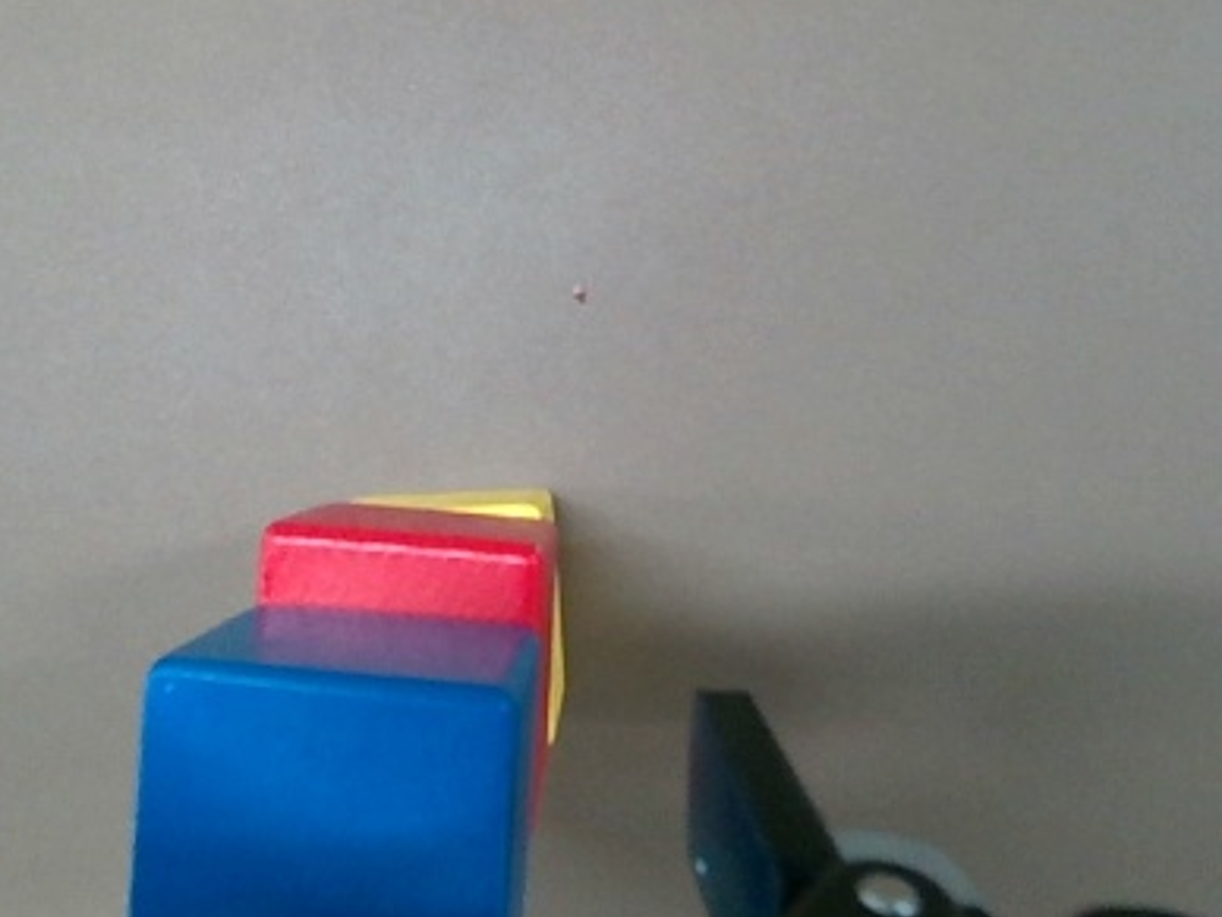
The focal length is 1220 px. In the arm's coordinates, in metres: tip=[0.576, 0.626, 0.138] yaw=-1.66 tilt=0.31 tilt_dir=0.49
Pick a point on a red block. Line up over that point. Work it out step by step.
Red block: pixel (392, 559)
Spot straight below the gripper: (349, 722)
Error right in the image ≈ -0.002 m
Error up in the image ≈ 0.019 m
Image right, in the arm's axes = (cos(yaw), sin(yaw)) = (cos(-1.66), sin(-1.66)) = (-0.089, -0.996)
Image up, in the arm's axes = (-sin(yaw), cos(yaw)) = (0.996, -0.089)
Move = error right × image right + error up × image up = -0.002 × (-0.089, -0.996) + 0.019 × (0.996, -0.089) = (0.019, 0.000) m
Target = tip + move = (0.576, 0.626) + (0.019, 0.000) = (0.595, 0.626) m
Length of the move = √(0.019² + 0.000²) = 0.019 m
Lined up already (within 0.02 m)? 0.019 < 0.02, so yes
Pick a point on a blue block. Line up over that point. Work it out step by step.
Blue block: pixel (335, 792)
Spot straight below the gripper: (349, 722)
Error right in the image ≈ 0.001 m
Error up in the image ≈ -0.005 m
Image right, in the arm's axes = (cos(yaw), sin(yaw)) = (cos(-1.66), sin(-1.66)) = (-0.089, -0.996)
Image up, in the arm's axes = (-sin(yaw), cos(yaw)) = (0.996, -0.089)
Move = error right × image right + error up × image up = 0.001 × (-0.089, -0.996) + (-0.005) × (0.996, -0.089) = (-0.005, -0.001) m
Target = tip + move = (0.576, 0.626) + (-0.005, -0.001) = (0.571, 0.625) m
Length of the move = √((-0.005)² + (-0.001)²) = 0.005 m
Lined up already (within 0.02 m)? 0.005 < 0.02, so yes
